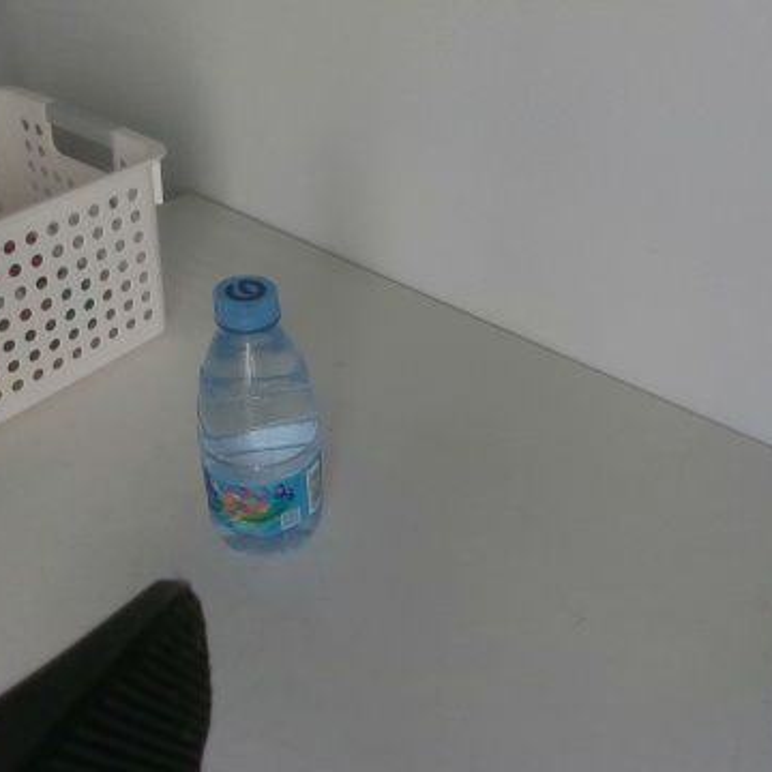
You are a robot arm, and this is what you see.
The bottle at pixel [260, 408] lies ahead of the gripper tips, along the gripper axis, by 14 in.
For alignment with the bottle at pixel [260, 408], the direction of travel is left.
